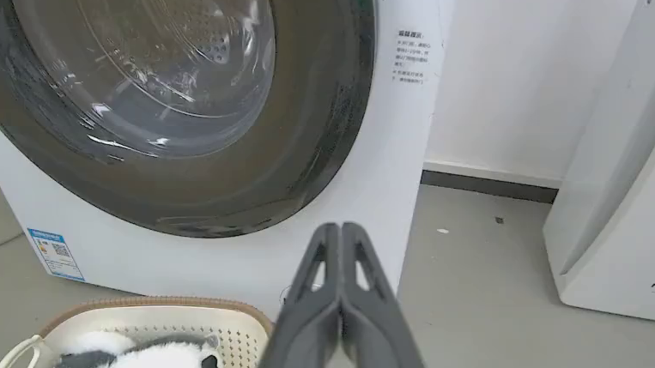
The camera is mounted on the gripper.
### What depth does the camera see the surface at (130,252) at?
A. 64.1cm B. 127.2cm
A.

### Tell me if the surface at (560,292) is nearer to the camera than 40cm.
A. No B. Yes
A.

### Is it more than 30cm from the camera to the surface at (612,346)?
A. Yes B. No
A.

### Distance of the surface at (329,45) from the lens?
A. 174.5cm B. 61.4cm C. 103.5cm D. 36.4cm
D.

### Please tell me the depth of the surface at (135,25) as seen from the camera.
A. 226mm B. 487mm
B.

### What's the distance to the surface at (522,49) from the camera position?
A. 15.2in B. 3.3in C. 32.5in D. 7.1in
C.

